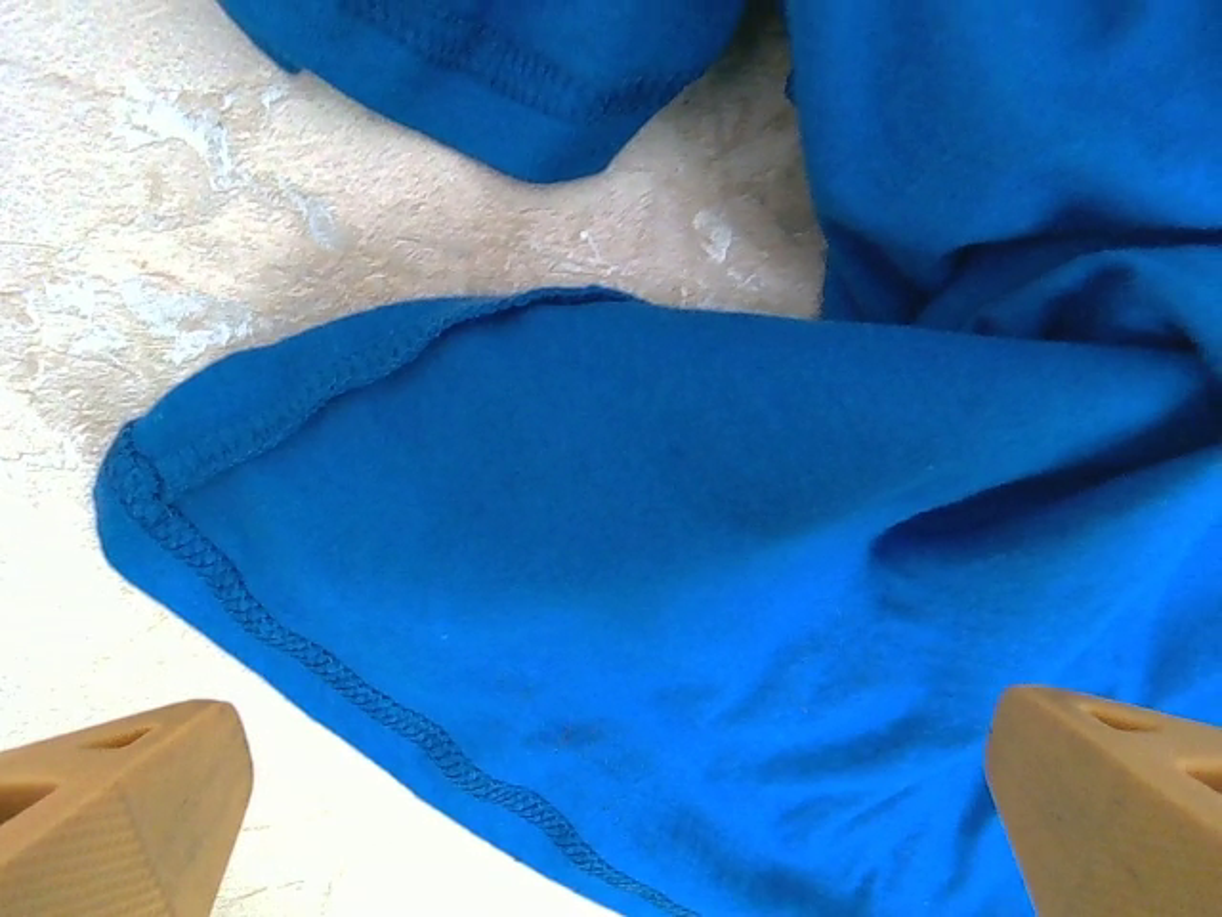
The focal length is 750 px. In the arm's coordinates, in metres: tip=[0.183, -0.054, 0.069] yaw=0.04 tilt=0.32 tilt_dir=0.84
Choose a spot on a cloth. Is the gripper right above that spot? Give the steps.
Cloth: pixel (676, 593)
Where the gripper would land: (564, 611)
Gap right in the picture ≈ 0.018 m
Gap up in the picture ≈ 0.003 m
Picture right, in the arm's axes = (cos(yaw), sin(yaw)) = (cos(0.04), sin(0.04)) = (0.999, 0.040)
Picture up, in the arm's axes = (-sin(yaw), cos(yaw)) = (-0.040, 0.999)
Move = gap right * picture right + gap up * picture up = 0.018 * (0.999, 0.040) + 0.003 * (-0.040, 0.999) = (0.018, 0.004) m
New position = tip + move = (0.183, -0.054) + (0.018, 0.004) = (0.201, -0.050) m
Length of the move = sqrt(0.018^2 + 0.004^2) = 0.018 m
Lined up (within 0.02 m)? 0.018 < 0.02, so yes
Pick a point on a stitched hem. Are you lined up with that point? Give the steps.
Stitched hem: pixel (128, 476)
Where the gripper would land: (564, 611)
Gap right in the picture ≈ -0.069 m
Gap up in the picture ≈ 0.024 m
Picture right, in the arm's axes = (cos(yaw), sin(yaw)) = (cos(0.04), sin(0.04)) = (0.999, 0.040)
Picture up, in the arm's axes = (-sin(yaw), cos(yaw)) = (-0.040, 0.999)
Move = gap right * picture right + gap up * picture up = -0.069 * (0.999, 0.040) + 0.024 * (-0.040, 0.999) = (-0.070, 0.021) m
New position = tip + move = (0.183, -0.054) + (-0.070, 0.021) = (0.113, -0.033) m
Length of the move = sqrt((-0.070)^2 + 0.021^2) = 0.073 m
Lined up (within 0.02 m)? 0.073 >= 0.02, so no
